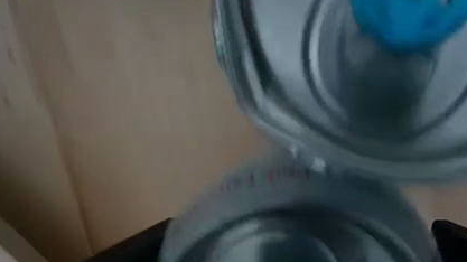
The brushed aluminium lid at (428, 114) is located 6.7cm from the end effector's fingertips.
